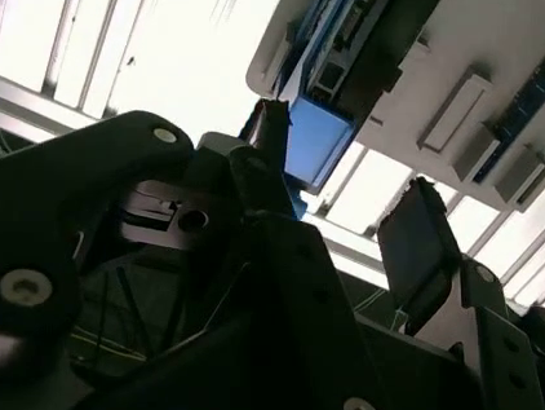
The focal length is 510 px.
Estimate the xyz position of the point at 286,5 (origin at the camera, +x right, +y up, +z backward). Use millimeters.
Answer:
(8, 114, -293)

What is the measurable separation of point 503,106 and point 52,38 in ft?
0.920

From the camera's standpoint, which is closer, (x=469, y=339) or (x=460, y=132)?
(x=469, y=339)

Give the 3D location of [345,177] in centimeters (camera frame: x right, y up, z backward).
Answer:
(5.1, 1.9, -35.6)

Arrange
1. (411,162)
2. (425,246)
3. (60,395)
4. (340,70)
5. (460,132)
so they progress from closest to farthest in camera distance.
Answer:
(60,395), (425,246), (340,70), (460,132), (411,162)

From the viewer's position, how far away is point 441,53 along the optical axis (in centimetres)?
29.6

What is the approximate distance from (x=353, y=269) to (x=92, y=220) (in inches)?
12.78

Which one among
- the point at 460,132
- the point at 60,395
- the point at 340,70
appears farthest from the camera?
the point at 460,132

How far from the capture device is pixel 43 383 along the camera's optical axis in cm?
6.4

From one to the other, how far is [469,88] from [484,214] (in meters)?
0.108

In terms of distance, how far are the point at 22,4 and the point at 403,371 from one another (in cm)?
31.5

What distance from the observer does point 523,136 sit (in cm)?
32.1

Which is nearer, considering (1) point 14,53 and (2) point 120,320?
(1) point 14,53

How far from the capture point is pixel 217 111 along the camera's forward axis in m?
0.336

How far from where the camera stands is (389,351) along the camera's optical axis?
0.087 metres

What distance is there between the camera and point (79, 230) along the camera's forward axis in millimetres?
84

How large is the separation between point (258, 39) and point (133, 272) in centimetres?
120.9

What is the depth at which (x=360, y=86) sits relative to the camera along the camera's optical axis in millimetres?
162

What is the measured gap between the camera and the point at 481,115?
1.035ft

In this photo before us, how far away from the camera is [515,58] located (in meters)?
0.295

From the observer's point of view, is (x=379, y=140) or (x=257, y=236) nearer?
(x=257, y=236)

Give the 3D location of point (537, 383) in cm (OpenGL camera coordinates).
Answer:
(4.5, -3.1, -8.4)

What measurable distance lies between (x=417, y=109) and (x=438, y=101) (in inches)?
0.53
